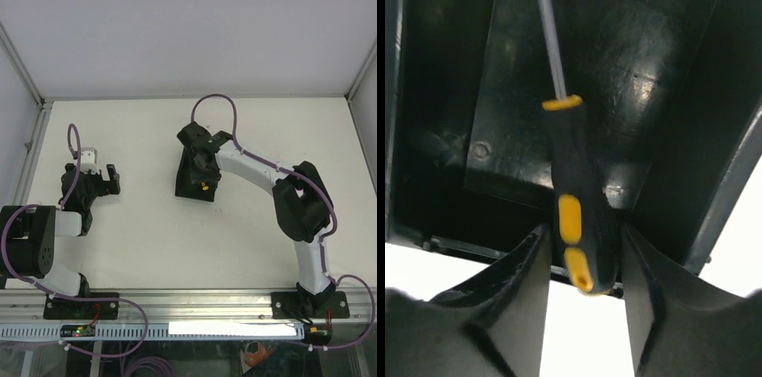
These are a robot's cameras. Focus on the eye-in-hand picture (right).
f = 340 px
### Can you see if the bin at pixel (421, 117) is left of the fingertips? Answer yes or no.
yes

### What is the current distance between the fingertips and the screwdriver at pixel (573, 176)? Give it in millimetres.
That's about 32mm.

